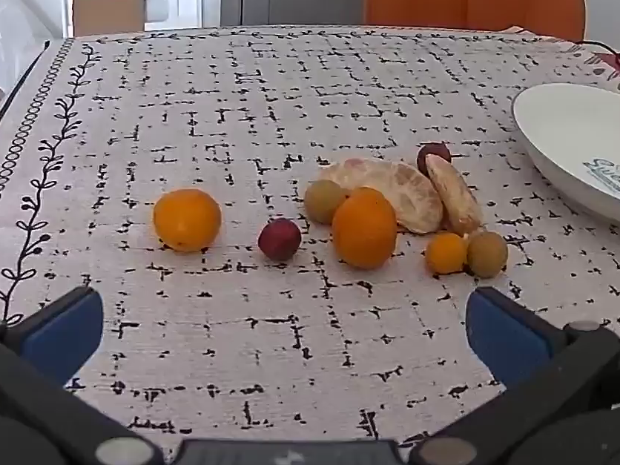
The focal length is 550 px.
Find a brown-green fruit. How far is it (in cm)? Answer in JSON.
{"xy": [484, 249], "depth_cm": 30.0}
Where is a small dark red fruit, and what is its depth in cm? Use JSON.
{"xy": [278, 239], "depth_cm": 30.3}
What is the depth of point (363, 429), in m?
0.219
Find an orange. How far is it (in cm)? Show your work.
Location: (188, 219)
Opposite edges: (154, 226), (220, 213)
Size in pixels = √((220 − 154)² + (226 − 213)²) = 67 px
Real size ≈ 3.8 cm
Distance from the camera = focal length × real size ÷ size in pixels = 550 × 3.8 ÷ 67 = 31.2 cm
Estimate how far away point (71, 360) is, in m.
0.113
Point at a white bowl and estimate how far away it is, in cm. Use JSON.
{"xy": [616, 156], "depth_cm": 42.6}
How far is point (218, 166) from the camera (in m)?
0.381
